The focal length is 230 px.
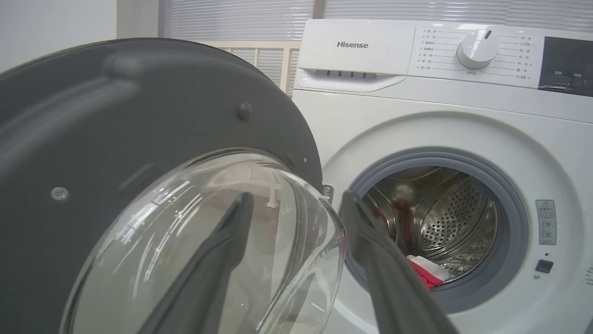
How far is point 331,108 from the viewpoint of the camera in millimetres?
433

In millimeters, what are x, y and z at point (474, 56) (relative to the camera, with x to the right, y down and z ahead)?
(274, -191, 335)

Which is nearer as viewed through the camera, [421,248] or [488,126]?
[488,126]

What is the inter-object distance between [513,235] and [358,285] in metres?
0.301

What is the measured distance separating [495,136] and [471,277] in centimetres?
28.9

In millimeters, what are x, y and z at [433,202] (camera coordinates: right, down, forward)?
(448, 74, 732)

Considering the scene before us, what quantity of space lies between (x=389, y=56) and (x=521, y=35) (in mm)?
195

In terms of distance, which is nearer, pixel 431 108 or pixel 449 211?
pixel 431 108

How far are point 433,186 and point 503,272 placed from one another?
1.190 feet

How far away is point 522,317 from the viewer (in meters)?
0.394

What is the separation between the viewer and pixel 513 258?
1.268ft

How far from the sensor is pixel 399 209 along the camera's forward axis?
78.2cm

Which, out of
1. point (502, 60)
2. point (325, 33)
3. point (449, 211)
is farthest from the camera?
point (449, 211)

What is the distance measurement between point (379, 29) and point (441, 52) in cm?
11.3

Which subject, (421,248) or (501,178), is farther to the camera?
(421,248)

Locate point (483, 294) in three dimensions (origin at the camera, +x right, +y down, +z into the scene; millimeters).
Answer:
(354, 219, 414)

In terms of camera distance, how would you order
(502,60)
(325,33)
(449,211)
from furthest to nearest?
1. (449,211)
2. (325,33)
3. (502,60)

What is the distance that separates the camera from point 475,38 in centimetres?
33.3

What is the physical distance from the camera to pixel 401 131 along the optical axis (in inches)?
16.18

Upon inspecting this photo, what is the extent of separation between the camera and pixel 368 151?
0.437m

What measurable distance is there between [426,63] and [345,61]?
13.7 cm

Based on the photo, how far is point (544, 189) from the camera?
35.5cm

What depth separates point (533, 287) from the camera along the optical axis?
0.385 metres
